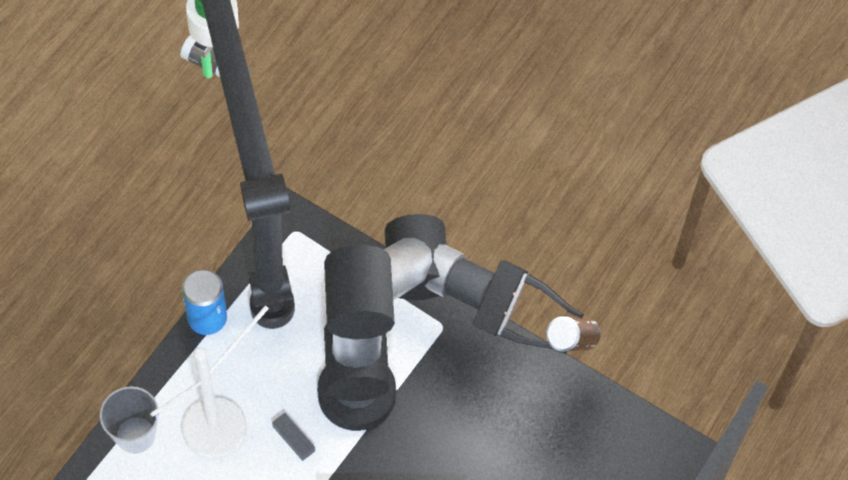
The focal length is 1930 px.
the cup at x=130, y=419 to the block at x=293, y=436 dist: 0.3 metres
3D distance between the can at x=204, y=302 and the spot at x=304, y=451: 0.3 metres
the cup at x=130, y=419 camera range: 3.0 metres
depth at the can at x=204, y=302: 3.1 metres
measured distance the spot at x=399, y=353 to the spot at x=187, y=391: 0.4 metres
dist the spot at x=767, y=24 to the spot at x=197, y=420: 2.0 metres
the spot at x=399, y=353 camera distance: 3.2 metres
the block at x=293, y=436 distance from lens: 3.1 metres
